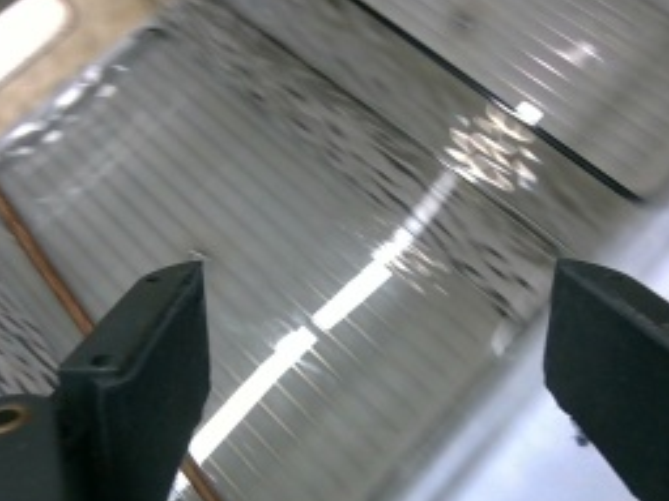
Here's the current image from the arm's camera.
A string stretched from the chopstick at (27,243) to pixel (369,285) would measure 6.5 inches.
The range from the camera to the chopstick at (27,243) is 10.7 inches.
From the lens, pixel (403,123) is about 10.9 inches away.
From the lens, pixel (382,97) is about 10.7 inches away.
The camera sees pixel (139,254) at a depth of 10.6 inches.
